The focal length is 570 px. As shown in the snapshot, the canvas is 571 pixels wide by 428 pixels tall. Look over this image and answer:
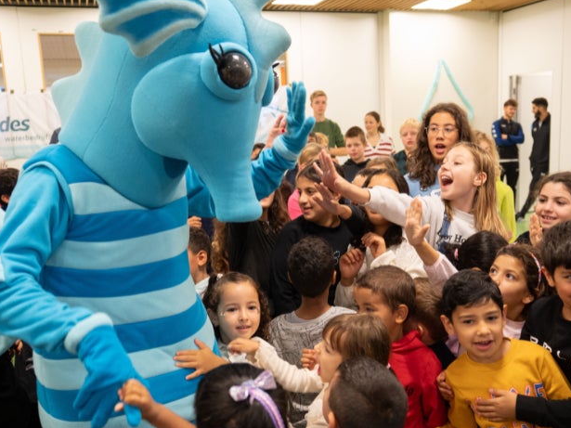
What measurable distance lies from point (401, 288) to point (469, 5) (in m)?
8.67

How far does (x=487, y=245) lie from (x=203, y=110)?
157 centimetres

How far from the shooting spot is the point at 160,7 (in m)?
1.18

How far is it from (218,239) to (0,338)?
179cm

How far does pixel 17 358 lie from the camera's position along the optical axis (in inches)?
95.1

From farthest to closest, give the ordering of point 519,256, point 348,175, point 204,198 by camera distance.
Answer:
point 348,175
point 519,256
point 204,198

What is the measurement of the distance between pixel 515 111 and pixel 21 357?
375 inches

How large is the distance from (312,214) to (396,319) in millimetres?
804

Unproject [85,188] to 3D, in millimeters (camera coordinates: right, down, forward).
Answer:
(-457, -59, 1330)

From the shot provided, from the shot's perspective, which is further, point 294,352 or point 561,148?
point 561,148

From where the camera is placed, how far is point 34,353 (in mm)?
1417

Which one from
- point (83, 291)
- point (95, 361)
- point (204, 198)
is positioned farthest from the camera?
point (204, 198)

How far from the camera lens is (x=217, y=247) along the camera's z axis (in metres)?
3.07

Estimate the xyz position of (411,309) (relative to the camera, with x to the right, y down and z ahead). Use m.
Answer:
(0.49, 0.37, 2.22)

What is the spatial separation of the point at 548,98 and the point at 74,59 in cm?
750

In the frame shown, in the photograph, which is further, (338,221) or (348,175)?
(348,175)

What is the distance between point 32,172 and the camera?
1.32 metres

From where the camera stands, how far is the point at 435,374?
2.10 m

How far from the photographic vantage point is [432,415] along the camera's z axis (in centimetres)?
205

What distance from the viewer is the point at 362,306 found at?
2.22 m

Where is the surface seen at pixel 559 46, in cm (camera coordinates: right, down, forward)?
(428, -261, 894)

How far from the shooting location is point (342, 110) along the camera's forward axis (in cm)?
952

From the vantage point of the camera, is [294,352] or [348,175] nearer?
[294,352]
